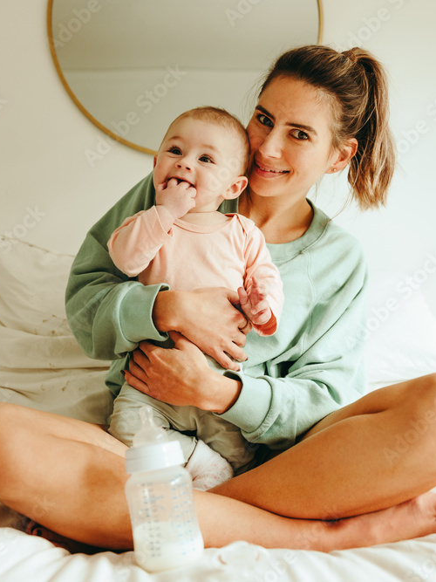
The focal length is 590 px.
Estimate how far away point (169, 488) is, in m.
0.77
